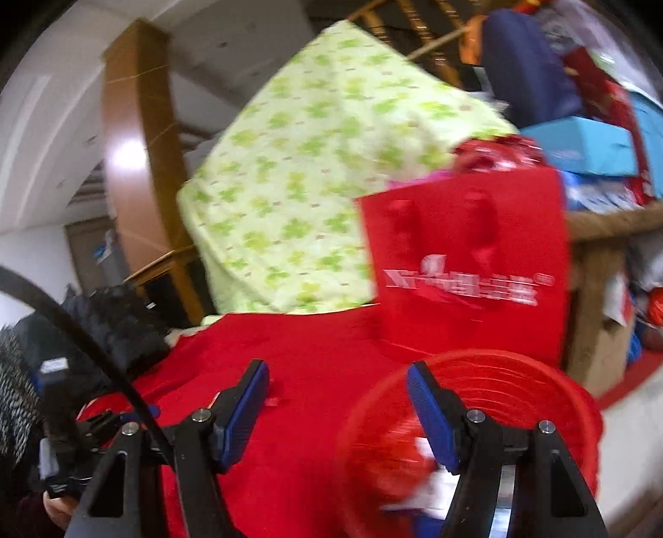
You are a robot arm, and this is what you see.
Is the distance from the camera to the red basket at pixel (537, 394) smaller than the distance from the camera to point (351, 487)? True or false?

False

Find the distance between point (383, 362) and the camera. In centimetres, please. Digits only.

51.4

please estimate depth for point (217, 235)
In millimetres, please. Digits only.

1189

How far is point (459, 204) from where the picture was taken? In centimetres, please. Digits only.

30.6

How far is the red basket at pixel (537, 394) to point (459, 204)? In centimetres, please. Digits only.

25.1

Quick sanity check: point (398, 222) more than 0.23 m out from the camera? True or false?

True

